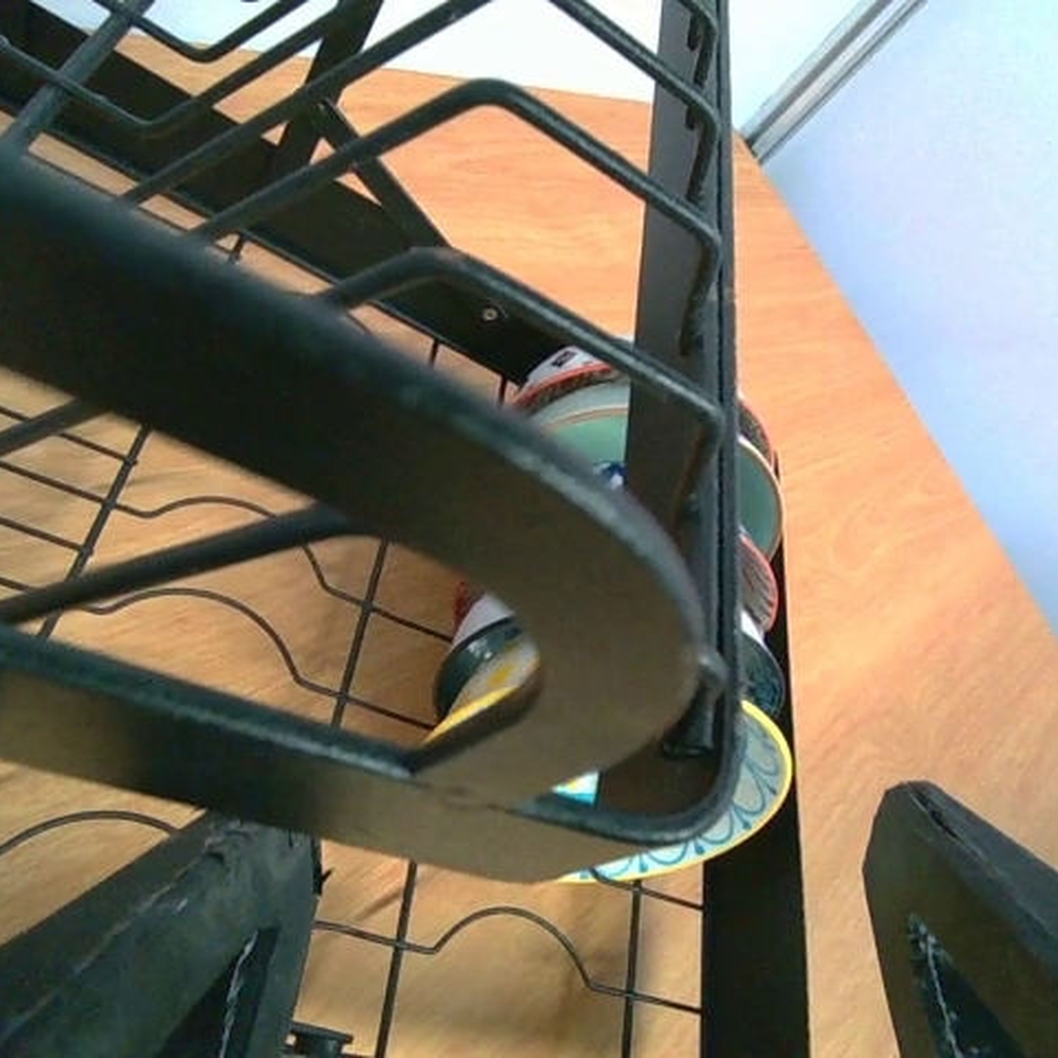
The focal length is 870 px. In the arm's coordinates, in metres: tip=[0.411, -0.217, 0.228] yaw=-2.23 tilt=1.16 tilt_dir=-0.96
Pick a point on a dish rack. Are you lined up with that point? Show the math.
Dish rack: at (336, 457)
Going straight down, the gripper lands at: (157, 997)
Offset right in the picture ≈ -0.049 m (measured in the arm's xy plane; from this camera angle, the point appears right of the landing spot)
Offset up in the picture ≈ -0.007 m (measured in the arm's xy plane; from this camera angle, the point appears above the landing spot)
Picture right, in the arm's axes = (cos(yaw), sin(yaw)) = (cos(-2.23), sin(-2.23)) = (-0.612, -0.790)
Picture up, in the arm's axes = (-sin(yaw), cos(yaw)) = (0.790, -0.612)
Move = offset right × picture right + offset up × picture up = -0.049 × (-0.612, -0.790) + (-0.007) × (0.790, -0.612) = (0.024, 0.043) m
Target = tip + move = (0.411, -0.217) + (0.024, 0.043) = (0.435, -0.174) m
Length of the move = √(0.024² + 0.043²) = 0.049 m
Lined up (within 0.02 m)? 0.049 ≥ 0.02, so no
